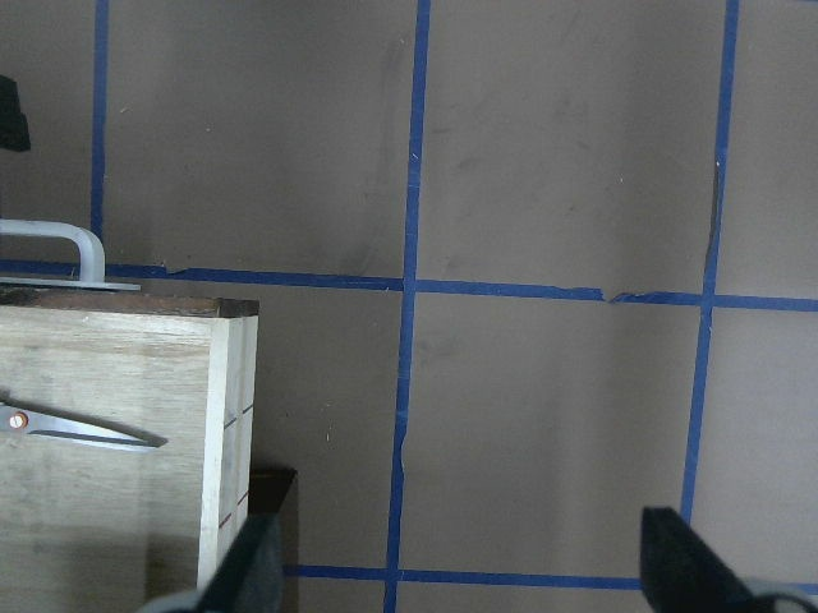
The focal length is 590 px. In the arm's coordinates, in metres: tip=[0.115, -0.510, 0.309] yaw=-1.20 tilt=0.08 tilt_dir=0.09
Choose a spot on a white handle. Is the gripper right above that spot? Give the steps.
White handle: at (92, 254)
Where the gripper would land: (422, 370)
Gap right in the picture ~ -0.174 m
Gap up in the picture ~ 0.086 m
Picture right, in the arm's axes = (cos(yaw), sin(yaw)) = (cos(-1.20), sin(-1.20)) = (0.362, -0.932)
Picture up, in the arm's axes = (-sin(yaw), cos(yaw)) = (0.932, 0.362)
Move = gap right * picture right + gap up * picture up = -0.174 * (0.362, -0.932) + 0.086 * (0.932, 0.362) = (0.017, 0.193) m
Goal = tip + move = (0.115, -0.510) + (0.017, 0.193) = (0.132, -0.317) m
Length of the move = sqrt(0.017**2 + 0.193**2) = 0.194 m
Lined up (within 0.02 m)? 0.194 >= 0.02, so no
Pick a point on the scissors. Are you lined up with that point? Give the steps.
Scissors: at (15, 420)
Where the gripper would land: (422, 370)
Gap right in the picture ~ -0.236 m
Gap up in the picture ~ -0.006 m
Picture right, in the arm's axes = (cos(yaw), sin(yaw)) = (cos(-1.20), sin(-1.20)) = (0.362, -0.932)
Picture up, in the arm's axes = (-sin(yaw), cos(yaw)) = (0.932, 0.362)
Move = gap right * picture right + gap up * picture up = -0.236 * (0.362, -0.932) + (-0.006) * (0.932, 0.362) = (-0.091, 0.218) m
Goal = tip + move = (0.115, -0.510) + (-0.091, 0.218) = (0.024, -0.292) m
Length of the move = sqrt((-0.091)**2 + 0.218**2) = 0.236 m
Lined up (within 0.02 m)? 0.236 >= 0.02, so no
